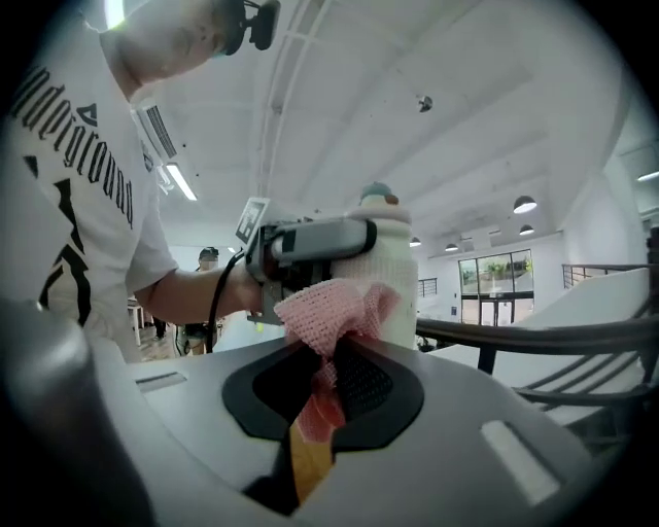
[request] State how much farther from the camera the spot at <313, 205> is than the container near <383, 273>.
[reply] 15 ft
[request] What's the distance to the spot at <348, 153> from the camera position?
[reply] 9 ft
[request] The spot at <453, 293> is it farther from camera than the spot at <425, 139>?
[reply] Yes
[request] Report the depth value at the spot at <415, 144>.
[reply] 8 ft
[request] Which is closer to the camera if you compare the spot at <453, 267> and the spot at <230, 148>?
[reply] The spot at <230, 148>
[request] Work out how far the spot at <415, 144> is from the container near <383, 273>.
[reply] 12 ft
